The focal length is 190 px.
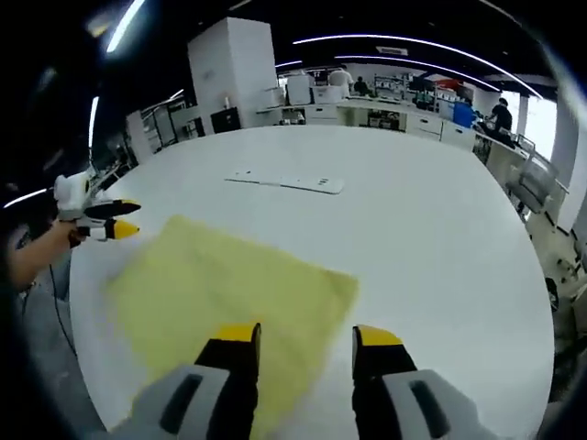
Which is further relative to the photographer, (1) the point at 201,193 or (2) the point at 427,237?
(1) the point at 201,193

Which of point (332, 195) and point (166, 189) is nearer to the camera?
point (332, 195)

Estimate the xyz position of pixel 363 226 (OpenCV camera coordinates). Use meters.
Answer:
(0.087, -0.012, 0.267)

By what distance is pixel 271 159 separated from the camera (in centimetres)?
51.2

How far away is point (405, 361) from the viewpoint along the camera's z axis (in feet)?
0.206

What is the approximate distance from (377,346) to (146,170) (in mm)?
1324

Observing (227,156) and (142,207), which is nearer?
(142,207)

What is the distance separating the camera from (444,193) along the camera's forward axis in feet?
1.036

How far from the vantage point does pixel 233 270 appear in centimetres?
22.6

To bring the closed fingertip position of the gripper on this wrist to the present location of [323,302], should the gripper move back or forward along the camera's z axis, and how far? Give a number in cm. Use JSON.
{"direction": "forward", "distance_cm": 6.0}

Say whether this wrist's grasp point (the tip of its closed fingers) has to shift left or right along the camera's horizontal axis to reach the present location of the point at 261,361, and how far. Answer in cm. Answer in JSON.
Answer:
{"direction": "left", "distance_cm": 4.8}

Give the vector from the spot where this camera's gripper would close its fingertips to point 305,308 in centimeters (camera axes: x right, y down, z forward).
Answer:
(-0.8, 1.8, 5.7)

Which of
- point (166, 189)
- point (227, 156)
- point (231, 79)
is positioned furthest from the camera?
point (231, 79)

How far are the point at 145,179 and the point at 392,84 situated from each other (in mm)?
6360

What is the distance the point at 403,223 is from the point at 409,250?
0.185 feet

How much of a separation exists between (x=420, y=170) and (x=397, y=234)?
27.3cm

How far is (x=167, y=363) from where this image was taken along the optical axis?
137mm

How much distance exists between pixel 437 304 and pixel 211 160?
74.4cm

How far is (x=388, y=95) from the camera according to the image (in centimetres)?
413.6

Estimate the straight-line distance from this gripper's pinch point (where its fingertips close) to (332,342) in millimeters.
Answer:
54

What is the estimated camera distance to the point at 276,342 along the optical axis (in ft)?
0.519

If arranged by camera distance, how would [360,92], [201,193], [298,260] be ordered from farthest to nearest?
[360,92] > [201,193] > [298,260]

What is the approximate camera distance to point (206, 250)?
0.845 ft

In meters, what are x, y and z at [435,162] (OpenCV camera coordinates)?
(0.381, -0.210, 0.434)

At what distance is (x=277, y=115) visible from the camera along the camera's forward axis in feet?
8.755

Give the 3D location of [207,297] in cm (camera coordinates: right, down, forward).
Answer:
(-11.1, 7.2, 19.9)

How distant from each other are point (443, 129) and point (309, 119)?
1.524 m
